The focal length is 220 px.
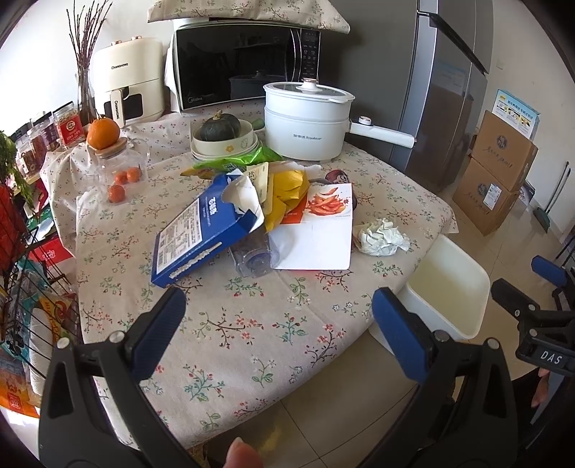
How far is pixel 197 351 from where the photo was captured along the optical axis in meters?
0.216

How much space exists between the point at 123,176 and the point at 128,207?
0.117 m

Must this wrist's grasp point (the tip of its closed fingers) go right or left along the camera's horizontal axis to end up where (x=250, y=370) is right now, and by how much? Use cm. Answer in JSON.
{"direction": "left", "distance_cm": 3.0}

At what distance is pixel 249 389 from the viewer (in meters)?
0.188

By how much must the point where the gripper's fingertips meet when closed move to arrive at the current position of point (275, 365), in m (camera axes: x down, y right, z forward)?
(0.119, -0.003, 0.080)

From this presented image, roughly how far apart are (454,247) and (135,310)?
65.0 centimetres

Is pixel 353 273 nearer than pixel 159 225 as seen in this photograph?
Yes

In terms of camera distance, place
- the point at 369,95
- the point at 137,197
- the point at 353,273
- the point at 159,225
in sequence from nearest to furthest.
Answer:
the point at 353,273 → the point at 159,225 → the point at 137,197 → the point at 369,95

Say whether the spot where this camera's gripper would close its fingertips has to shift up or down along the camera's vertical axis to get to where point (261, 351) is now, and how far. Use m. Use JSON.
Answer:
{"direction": "down", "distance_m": 0.107}

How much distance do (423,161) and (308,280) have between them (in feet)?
2.286

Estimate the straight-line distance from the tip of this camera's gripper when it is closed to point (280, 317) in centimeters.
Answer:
14.7

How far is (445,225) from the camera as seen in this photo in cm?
41.5

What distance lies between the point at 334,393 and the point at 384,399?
0.140m

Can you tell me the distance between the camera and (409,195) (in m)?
0.458

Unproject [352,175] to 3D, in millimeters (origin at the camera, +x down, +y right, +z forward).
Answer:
(-123, 180, 504)

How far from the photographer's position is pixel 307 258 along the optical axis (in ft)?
0.969

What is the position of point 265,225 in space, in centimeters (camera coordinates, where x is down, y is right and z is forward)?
(-0.2, -1.5, 26.2)

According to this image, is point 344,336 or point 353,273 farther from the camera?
point 353,273

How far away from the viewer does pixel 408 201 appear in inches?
17.27

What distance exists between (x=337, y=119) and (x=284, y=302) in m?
0.410

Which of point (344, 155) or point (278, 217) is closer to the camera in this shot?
point (278, 217)

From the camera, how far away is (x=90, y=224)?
1.140 feet

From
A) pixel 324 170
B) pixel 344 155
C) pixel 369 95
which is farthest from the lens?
pixel 369 95

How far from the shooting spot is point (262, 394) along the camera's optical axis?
18.5 centimetres

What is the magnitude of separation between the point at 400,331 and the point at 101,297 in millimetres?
367

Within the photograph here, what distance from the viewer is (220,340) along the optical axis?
229 mm

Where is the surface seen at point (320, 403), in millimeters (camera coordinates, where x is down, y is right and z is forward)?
(418, 101, 393)
